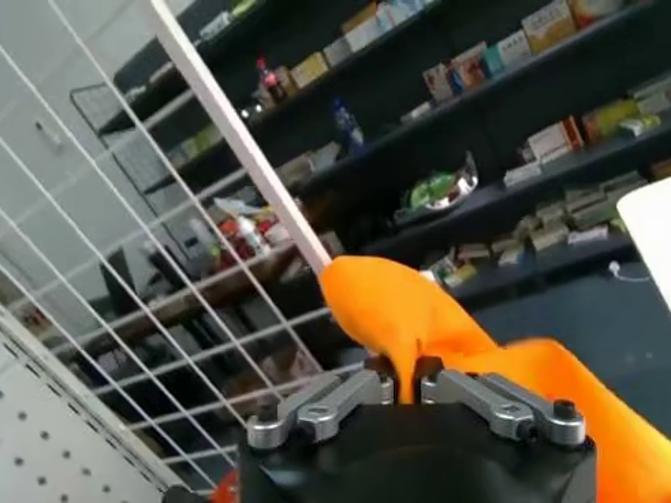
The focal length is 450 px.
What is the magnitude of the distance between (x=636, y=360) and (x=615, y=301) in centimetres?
27.7

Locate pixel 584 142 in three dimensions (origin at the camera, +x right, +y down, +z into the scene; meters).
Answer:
(0.912, -0.399, 1.575)

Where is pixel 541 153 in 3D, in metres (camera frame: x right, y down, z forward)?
(0.768, -0.363, 1.614)

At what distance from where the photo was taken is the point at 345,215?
2.143m

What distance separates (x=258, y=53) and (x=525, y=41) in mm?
1049

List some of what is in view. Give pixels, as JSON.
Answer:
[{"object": "orange T-shirt", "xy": [484, 365]}]

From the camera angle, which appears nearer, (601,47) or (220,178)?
(601,47)

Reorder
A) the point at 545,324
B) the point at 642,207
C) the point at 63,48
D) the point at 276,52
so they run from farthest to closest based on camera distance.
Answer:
the point at 63,48
the point at 276,52
the point at 545,324
the point at 642,207

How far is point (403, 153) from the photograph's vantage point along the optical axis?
6.253 feet

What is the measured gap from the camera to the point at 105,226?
7.992 feet

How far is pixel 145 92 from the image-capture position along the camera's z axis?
6.279ft

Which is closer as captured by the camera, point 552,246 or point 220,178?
point 552,246

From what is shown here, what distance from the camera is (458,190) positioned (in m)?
1.638

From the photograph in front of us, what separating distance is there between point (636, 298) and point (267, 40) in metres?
1.701

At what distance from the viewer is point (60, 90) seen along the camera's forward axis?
2137mm

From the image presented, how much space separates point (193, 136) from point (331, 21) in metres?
0.849

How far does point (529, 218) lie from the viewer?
1833 mm

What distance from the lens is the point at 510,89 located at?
164.6 cm
